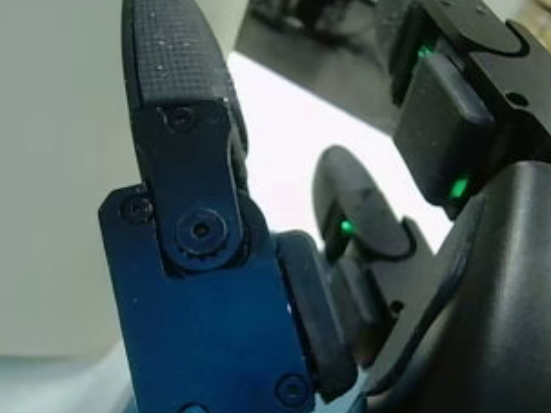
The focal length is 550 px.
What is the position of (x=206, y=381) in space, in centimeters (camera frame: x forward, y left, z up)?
(7.0, 0.9, -2.3)

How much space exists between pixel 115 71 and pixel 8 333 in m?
0.101

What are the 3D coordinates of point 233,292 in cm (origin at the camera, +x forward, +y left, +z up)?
(7.4, 0.6, -1.2)

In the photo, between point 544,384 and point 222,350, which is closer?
point 544,384

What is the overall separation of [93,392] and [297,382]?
0.168m

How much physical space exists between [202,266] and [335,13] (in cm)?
411.4

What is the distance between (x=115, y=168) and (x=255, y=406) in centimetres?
11.9

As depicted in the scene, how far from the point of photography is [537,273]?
0.059 m

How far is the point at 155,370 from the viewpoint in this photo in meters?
0.071

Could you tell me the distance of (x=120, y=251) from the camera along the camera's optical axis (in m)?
0.076

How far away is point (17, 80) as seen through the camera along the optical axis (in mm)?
152

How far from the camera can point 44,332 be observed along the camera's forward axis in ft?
0.653

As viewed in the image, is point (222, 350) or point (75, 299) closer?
point (222, 350)

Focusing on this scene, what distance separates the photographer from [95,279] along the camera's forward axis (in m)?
0.195

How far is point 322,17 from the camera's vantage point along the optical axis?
3.977 metres

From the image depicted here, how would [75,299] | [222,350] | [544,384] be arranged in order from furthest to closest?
1. [75,299]
2. [222,350]
3. [544,384]

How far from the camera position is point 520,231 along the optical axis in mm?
63

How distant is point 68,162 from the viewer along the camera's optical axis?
0.168 metres

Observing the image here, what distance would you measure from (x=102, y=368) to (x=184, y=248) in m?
0.170

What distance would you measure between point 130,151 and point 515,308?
0.449 ft

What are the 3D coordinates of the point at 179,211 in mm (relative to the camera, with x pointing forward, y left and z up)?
(77, 13, -1)

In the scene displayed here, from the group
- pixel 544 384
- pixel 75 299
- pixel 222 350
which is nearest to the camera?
pixel 544 384
